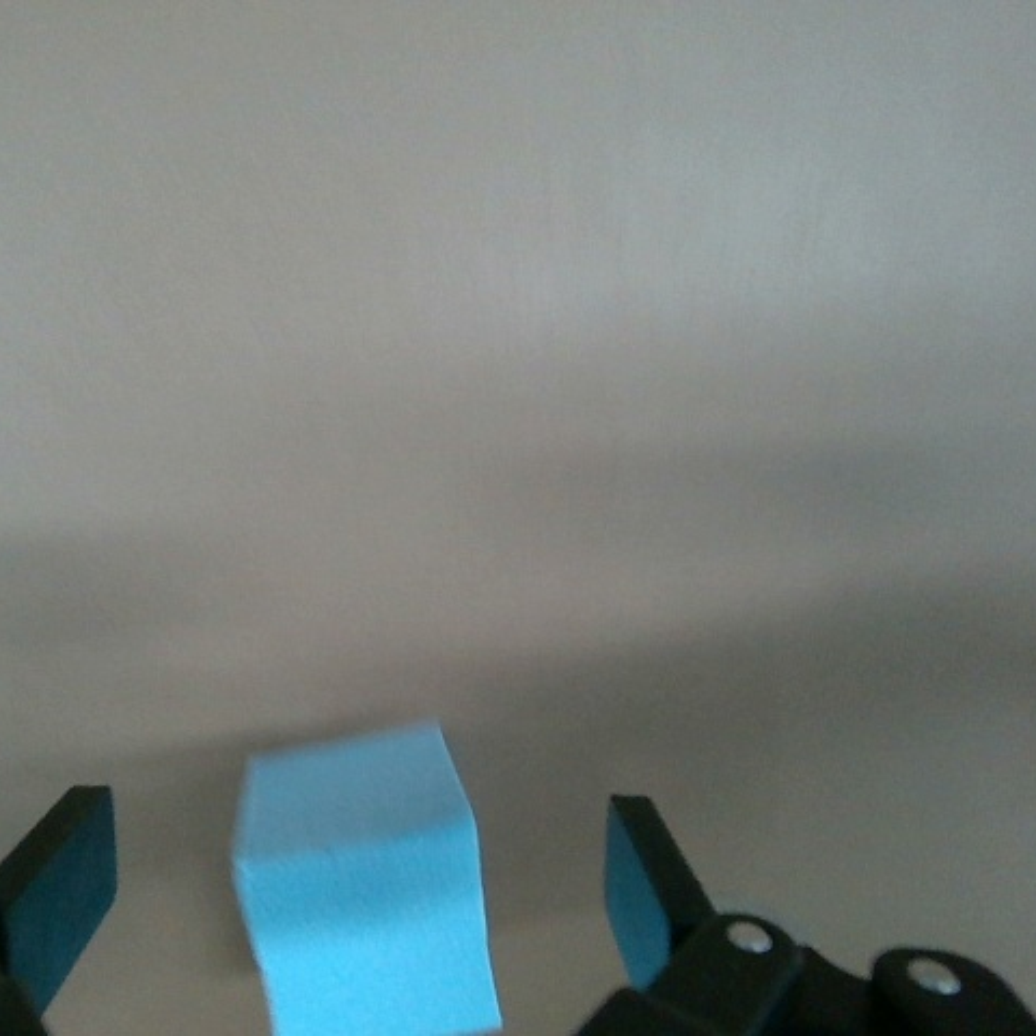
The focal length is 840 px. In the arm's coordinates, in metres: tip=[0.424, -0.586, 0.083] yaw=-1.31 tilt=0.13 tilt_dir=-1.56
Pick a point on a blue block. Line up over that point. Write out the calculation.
Blue block: pixel (361, 885)
Spot straight below the gripper: (346, 720)
Offset right in the image ~ 0.001 m
Offset up in the image ~ -0.020 m
Image right, in the arm's axes = (cos(yaw), sin(yaw)) = (cos(-1.31), sin(-1.31)) = (0.258, -0.966)
Image up, in the arm's axes = (-sin(yaw), cos(yaw)) = (0.966, 0.258)
Move = offset right * image right + offset up * image up = 0.001 * (0.258, -0.966) + (-0.020) * (0.966, 0.258) = (-0.019, -0.006) m
New position = tip + move = (0.424, -0.586) + (-0.019, -0.006) = (0.405, -0.592) m
Distance to move = sqrt((-0.019)**2 + (-0.006)**2) = 0.01992 m
Already lined up (within 0.02 m)? 0.01992 < 0.02, so yes
